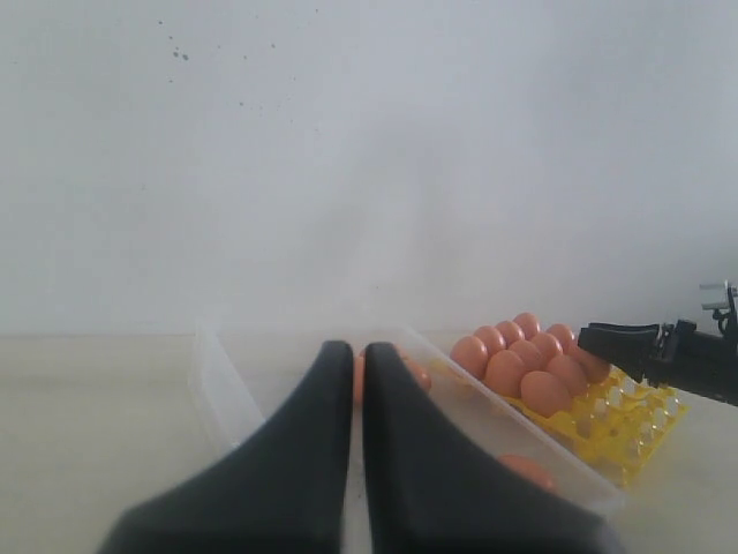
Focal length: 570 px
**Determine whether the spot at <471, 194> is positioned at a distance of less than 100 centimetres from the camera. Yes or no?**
yes

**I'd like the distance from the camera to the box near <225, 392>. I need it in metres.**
~0.55 metres

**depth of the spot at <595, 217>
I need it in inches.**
~31 inches

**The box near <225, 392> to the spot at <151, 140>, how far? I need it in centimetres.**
~27 centimetres

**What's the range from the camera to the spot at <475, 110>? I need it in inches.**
~27 inches

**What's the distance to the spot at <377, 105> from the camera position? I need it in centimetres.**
~64 centimetres

